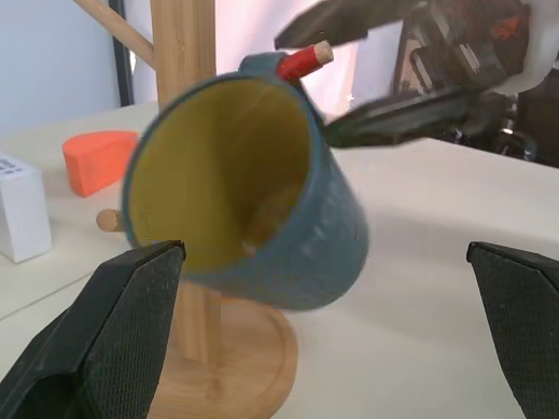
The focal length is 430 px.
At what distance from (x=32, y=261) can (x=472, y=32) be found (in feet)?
1.214

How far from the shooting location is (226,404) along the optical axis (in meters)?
0.247

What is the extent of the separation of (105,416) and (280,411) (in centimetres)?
21.3

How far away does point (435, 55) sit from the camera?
19.4 cm

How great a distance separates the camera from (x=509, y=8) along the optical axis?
0.585ft

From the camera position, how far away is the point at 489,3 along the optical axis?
18.1 cm

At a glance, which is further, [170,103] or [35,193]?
[35,193]

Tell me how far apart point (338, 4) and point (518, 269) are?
16.5cm

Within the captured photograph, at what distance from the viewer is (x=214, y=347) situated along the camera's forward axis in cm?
25.2

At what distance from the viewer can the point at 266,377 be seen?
0.871 ft

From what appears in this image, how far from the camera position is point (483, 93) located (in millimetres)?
186

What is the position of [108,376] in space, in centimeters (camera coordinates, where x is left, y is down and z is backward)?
(2.6, 2.5, -6.3)

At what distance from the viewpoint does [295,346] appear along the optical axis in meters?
0.283

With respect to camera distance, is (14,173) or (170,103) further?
(14,173)

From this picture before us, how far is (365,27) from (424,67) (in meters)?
0.035

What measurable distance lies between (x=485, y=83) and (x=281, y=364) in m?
0.202

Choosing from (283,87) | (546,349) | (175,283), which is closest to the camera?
(546,349)

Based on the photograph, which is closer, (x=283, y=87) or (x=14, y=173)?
(x=283, y=87)

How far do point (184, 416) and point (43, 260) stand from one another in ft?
0.693

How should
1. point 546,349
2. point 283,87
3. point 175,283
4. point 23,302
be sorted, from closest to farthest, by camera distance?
point 546,349
point 175,283
point 283,87
point 23,302

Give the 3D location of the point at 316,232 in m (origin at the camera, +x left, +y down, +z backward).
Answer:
(-0.012, 0.008, -0.144)

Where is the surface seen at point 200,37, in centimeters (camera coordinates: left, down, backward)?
(3.3, -7.3, -18.3)

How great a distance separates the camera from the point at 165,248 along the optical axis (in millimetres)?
95
